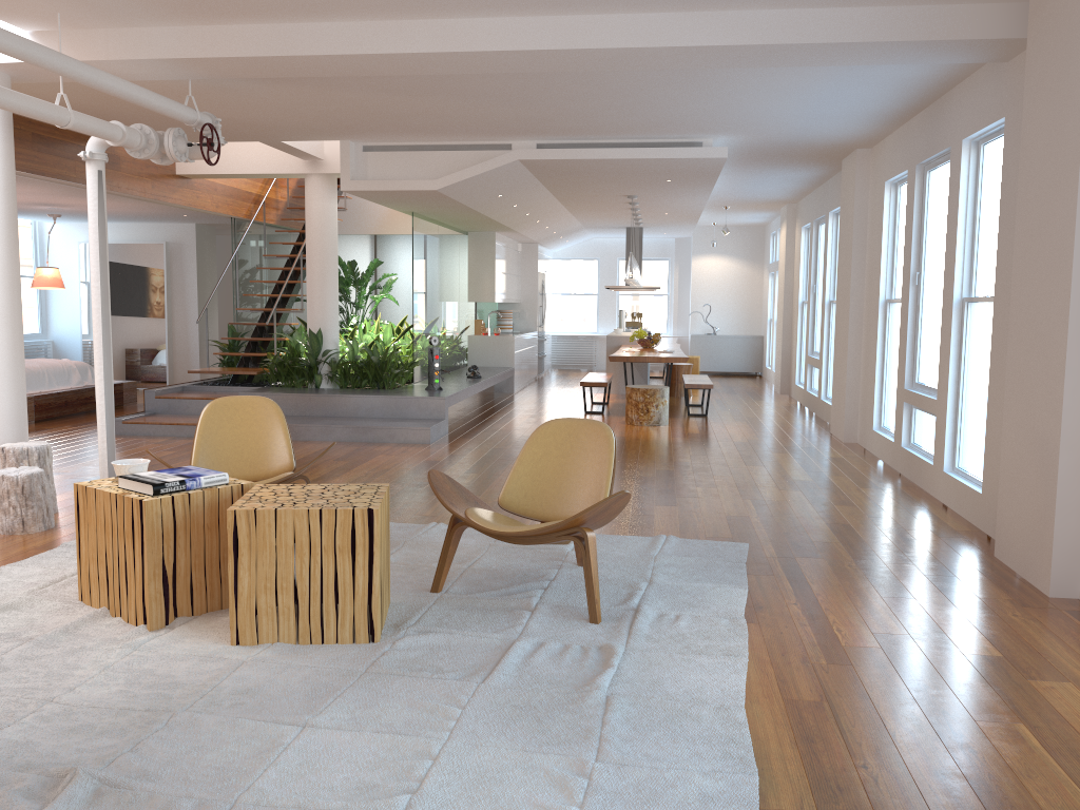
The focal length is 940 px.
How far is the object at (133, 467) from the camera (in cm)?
394.1
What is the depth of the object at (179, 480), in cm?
383.1
